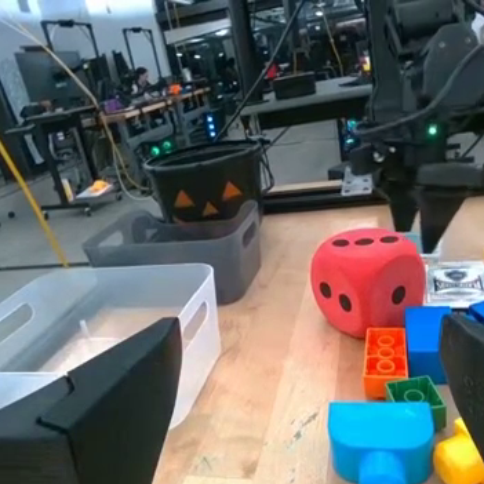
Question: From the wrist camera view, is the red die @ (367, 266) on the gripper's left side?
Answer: nope

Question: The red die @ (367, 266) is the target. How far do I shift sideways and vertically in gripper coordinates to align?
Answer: 72 mm right / 80 mm down

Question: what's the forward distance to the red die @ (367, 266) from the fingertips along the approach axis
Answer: 245 mm

